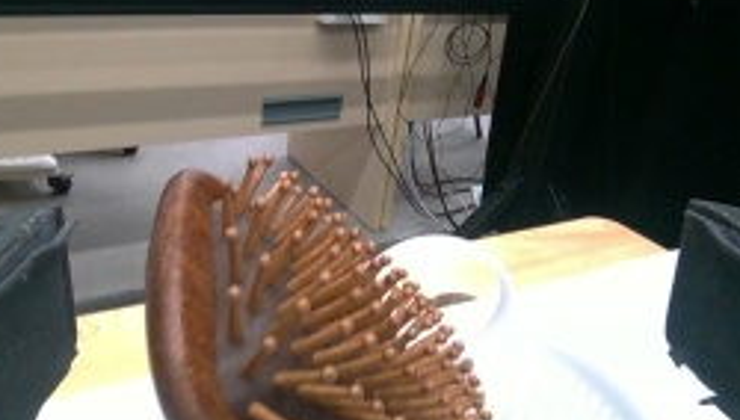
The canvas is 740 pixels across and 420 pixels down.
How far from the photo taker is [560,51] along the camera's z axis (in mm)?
1368

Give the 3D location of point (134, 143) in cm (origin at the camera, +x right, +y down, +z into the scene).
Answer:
(-51.6, -14.6, 135.6)

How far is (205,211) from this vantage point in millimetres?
148

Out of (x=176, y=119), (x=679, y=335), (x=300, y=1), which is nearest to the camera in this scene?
(x=679, y=335)

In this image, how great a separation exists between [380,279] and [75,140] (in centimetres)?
130.1

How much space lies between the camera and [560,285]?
503 mm

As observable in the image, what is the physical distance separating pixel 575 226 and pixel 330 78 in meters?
0.999

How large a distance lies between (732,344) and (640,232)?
1.620m

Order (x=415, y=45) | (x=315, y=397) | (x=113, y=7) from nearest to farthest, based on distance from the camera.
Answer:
(x=315, y=397) → (x=113, y=7) → (x=415, y=45)

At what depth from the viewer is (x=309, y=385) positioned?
0.131 metres

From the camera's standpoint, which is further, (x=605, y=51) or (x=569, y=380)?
(x=605, y=51)

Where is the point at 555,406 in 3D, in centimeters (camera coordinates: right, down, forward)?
(7.5, 8.1, 27.6)

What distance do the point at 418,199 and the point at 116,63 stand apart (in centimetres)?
97.0

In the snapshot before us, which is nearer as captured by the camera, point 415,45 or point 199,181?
point 199,181

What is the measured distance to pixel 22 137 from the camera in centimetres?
122.3

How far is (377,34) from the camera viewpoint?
4.971 feet

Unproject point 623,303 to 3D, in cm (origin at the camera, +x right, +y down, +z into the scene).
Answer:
(18.3, 6.8, 49.3)

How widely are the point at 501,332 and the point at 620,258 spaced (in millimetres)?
328

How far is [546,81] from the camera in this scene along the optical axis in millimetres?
1417

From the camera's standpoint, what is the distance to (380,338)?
0.145 metres

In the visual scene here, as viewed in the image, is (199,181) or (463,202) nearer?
(199,181)

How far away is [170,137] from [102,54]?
243 mm

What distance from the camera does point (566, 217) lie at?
158.4cm
